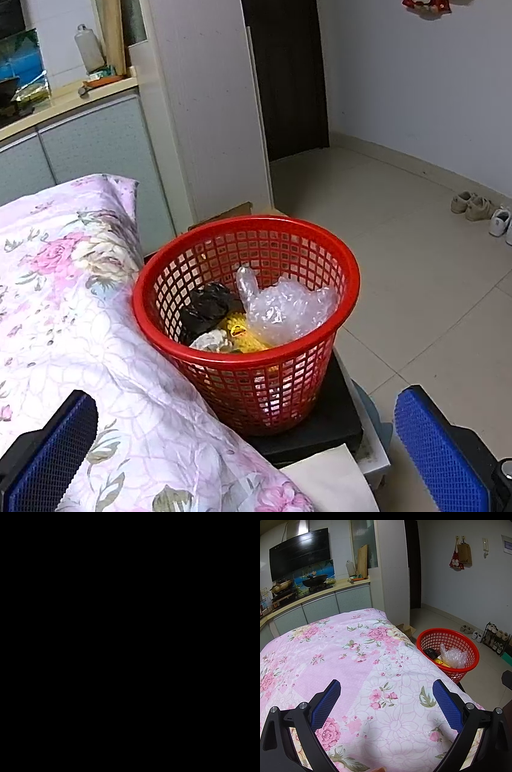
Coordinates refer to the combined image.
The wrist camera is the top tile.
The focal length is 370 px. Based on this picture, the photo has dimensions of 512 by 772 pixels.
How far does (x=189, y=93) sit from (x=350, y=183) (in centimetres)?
118.0

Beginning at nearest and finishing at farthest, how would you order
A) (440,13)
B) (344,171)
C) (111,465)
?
(111,465), (440,13), (344,171)

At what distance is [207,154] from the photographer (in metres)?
1.179

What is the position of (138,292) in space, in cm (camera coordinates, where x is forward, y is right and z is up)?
(32.8, -10.7, -3.2)

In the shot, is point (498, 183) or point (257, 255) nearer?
point (257, 255)

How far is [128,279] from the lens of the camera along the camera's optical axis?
34.5 cm

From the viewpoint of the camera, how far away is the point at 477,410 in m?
0.821

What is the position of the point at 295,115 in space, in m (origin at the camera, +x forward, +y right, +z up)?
(2.303, 0.257, 0.917)

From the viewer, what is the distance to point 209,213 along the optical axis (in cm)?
128.6

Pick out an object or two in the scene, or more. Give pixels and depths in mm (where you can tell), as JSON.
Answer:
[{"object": "black crumpled bag", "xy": [207, 305], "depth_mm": 384}, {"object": "yellow wrapper", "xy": [241, 331], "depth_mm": 371}, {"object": "red mesh basket", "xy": [285, 251]}, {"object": "white pillar", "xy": [202, 75], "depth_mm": 1037}]

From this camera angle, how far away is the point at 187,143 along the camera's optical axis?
1.122m

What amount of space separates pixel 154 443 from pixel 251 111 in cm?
115.7

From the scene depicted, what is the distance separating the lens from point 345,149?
243.1 centimetres

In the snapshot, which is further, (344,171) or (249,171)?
(344,171)

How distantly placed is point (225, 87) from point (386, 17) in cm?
126.8

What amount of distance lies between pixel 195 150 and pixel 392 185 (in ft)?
3.985

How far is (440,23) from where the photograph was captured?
1420 mm

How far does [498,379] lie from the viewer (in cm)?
88.2
